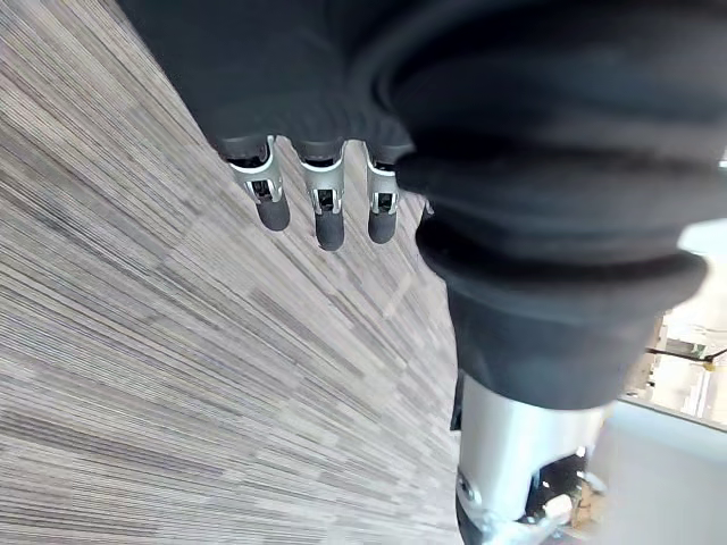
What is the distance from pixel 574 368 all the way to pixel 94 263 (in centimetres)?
62.0

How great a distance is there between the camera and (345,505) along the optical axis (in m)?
1.129

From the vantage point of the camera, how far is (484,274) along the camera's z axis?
62 millimetres

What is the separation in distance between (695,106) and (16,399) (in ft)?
2.292

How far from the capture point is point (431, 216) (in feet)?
0.258

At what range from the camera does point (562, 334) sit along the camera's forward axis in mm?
61

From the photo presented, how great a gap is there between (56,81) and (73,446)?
0.522 m

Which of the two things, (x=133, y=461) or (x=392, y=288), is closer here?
(x=133, y=461)

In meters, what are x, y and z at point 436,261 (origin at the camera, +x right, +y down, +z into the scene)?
(0.014, -0.005, 0.073)

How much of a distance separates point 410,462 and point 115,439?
3.712 ft

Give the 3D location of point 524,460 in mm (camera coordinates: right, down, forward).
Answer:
(42, 48, 93)

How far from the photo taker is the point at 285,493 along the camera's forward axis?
2.968 feet

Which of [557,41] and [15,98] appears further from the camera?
[15,98]

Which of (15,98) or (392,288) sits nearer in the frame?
(15,98)

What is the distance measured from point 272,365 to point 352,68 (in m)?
0.787

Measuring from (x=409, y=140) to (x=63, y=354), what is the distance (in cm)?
63.3

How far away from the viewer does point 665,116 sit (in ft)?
0.137

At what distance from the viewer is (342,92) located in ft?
0.218

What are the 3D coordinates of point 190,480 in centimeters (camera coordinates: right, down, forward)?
(-36.7, 39.2, 69.0)

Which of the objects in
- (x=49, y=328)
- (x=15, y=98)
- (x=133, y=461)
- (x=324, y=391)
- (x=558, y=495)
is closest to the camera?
(x=558, y=495)

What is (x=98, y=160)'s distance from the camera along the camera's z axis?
1.550 feet

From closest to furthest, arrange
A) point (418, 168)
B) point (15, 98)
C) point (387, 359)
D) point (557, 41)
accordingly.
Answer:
point (557, 41), point (418, 168), point (15, 98), point (387, 359)

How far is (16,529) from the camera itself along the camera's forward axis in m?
0.487
